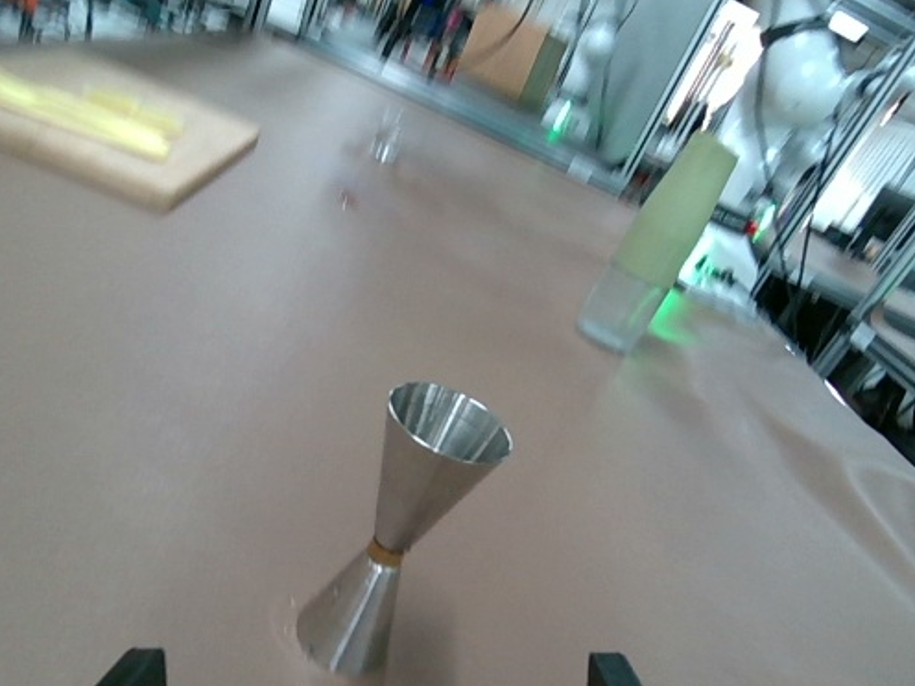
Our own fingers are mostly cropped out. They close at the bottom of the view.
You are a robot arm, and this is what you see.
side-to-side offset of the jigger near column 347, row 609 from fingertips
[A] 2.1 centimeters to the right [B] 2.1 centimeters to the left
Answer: [B]
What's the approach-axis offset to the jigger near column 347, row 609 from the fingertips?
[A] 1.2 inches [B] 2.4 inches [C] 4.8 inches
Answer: [C]
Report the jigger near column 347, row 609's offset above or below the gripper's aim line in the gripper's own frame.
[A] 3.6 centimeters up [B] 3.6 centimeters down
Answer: [B]
